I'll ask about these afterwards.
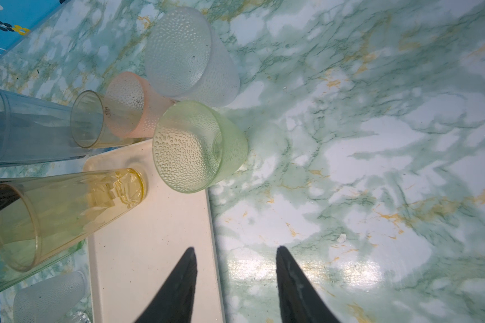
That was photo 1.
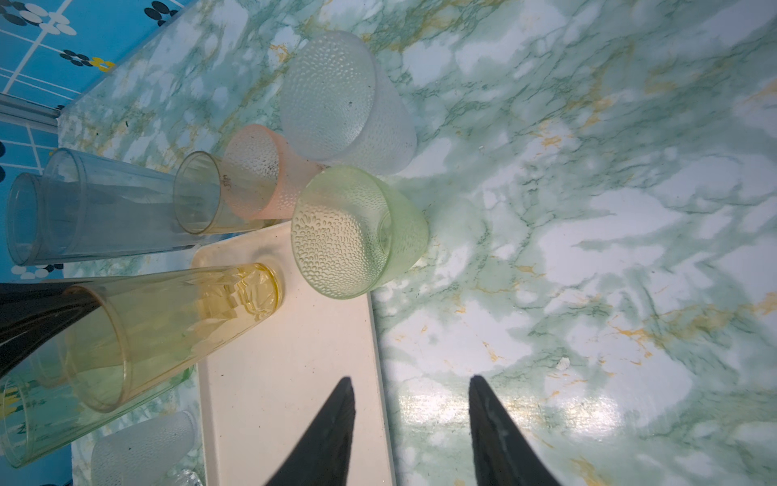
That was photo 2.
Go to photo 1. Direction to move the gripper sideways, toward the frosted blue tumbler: left.
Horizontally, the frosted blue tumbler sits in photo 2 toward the left.
